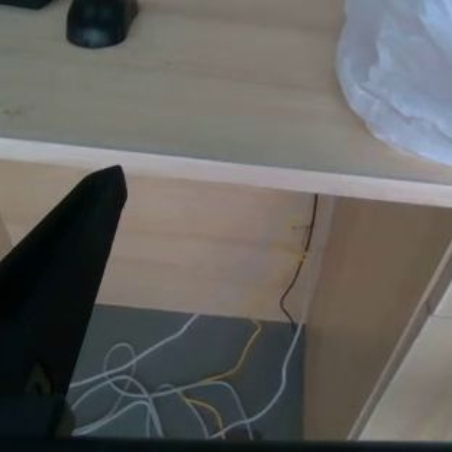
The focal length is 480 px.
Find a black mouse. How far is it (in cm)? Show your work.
Location: (102, 9)
Endpoints: (67, 18), (134, 18)
Span in pixels = 134 - 67 = 67 px
Actual span ≈ 5.5 cm
Distance from the camera = focal length · actual span / span in pixels = 480 · 5.5 / 67 = 39.4 cm
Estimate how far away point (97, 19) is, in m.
0.399
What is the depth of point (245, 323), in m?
1.196
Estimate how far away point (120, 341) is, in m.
1.152
